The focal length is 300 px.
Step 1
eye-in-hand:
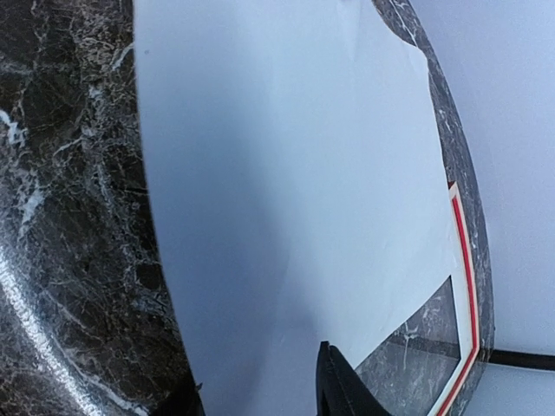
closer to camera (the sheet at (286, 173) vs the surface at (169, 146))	the surface at (169, 146)
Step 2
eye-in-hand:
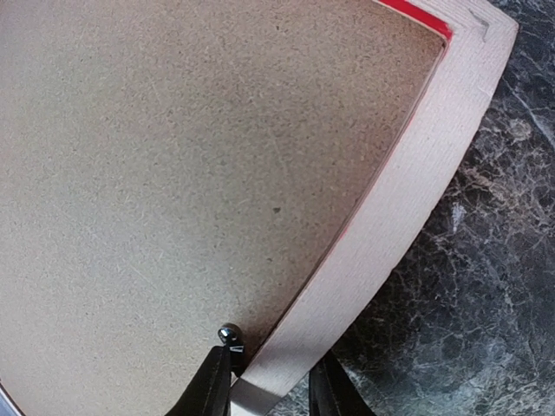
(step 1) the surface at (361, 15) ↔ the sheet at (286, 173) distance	25cm
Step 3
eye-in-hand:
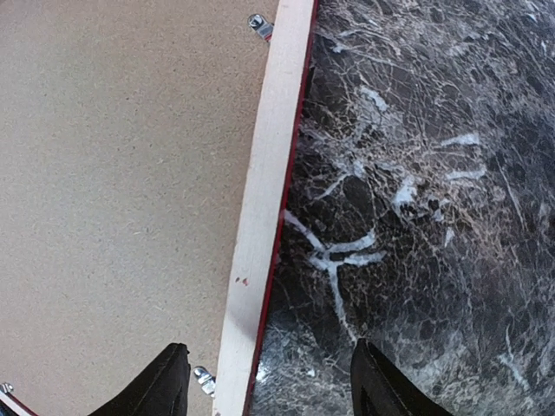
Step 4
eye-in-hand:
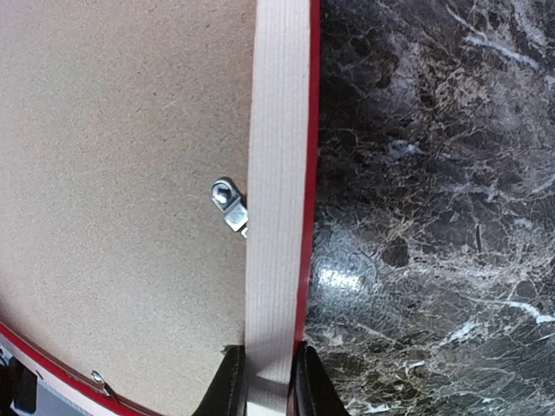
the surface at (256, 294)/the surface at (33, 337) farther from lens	the surface at (33, 337)
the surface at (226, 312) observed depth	10cm
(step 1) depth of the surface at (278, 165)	21cm
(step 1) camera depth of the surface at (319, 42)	25cm
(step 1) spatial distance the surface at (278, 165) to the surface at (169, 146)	8cm
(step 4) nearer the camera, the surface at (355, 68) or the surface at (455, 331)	the surface at (355, 68)
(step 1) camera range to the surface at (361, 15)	30cm
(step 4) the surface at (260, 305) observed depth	8cm
